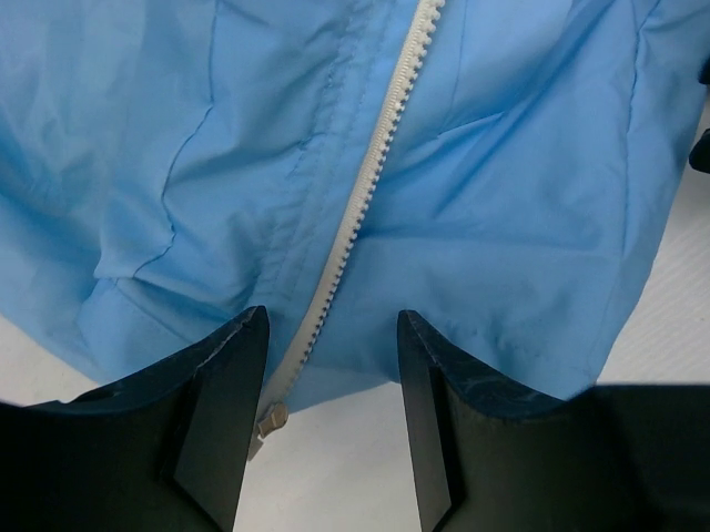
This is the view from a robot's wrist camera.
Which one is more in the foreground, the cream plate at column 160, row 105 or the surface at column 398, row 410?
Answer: This photo doesn't show any cream plate.
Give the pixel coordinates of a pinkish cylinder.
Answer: I can't tell, because I don't see any pinkish cylinder.
depth from camera for the surface at column 580, row 287
A rough figure will do.
Answer: roughly 6 inches
depth of the surface at column 331, row 474
A rough figure will do.
Answer: roughly 9 inches
Point to the pale zipper.
Answer: column 372, row 166
